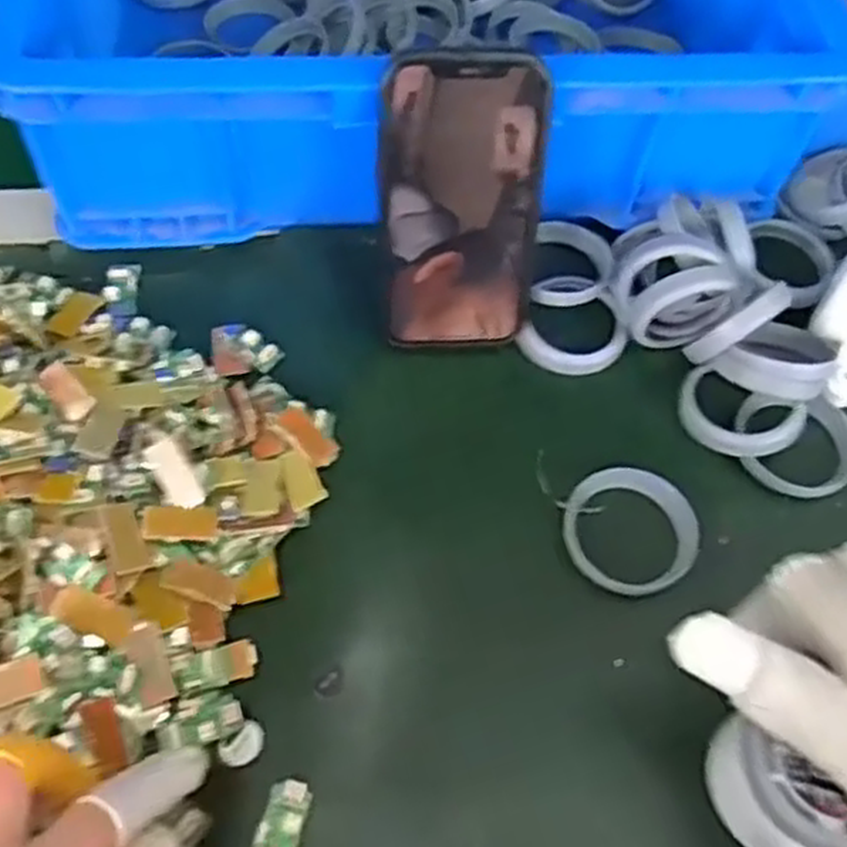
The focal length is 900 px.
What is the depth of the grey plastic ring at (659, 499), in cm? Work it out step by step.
Opposite edges: (561, 532), (700, 532)
Physical size across the line of sight ≈ 6.3 cm
Apparent size = 700 - 561 = 139 px
Depth = focal length · physical size / apparent size = 900 · 6.3 / 139 = 40.8 cm
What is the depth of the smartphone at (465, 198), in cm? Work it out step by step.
Opposite edges: (469, 48), (450, 348)
Physical size across the line of sight ≈ 14.2 cm
Apparent size = √((469 - 450)² + (348 - 48)²) = 301 px
Depth = focal length · physical size / apparent size = 900 · 14.2 / 301 = 42.5 cm
